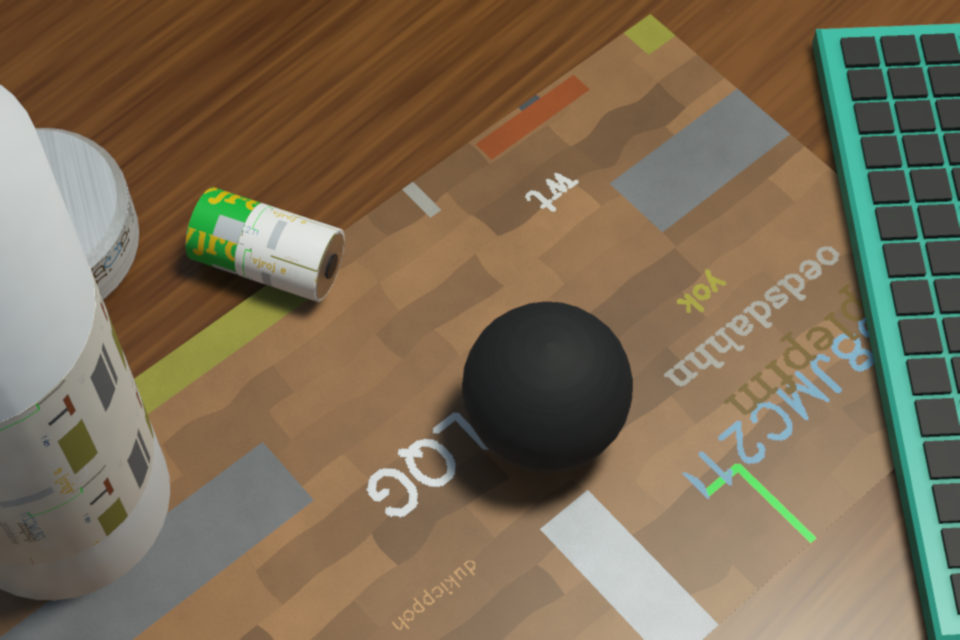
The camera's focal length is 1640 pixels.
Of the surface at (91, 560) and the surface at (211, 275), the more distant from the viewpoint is the surface at (211, 275).
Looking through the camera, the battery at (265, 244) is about 695 millimeters away.
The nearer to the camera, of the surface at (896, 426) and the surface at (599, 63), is the surface at (896, 426).
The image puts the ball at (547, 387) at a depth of 625 millimeters.
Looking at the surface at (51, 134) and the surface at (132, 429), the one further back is the surface at (51, 134).
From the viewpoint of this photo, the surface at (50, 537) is 598 millimeters away.
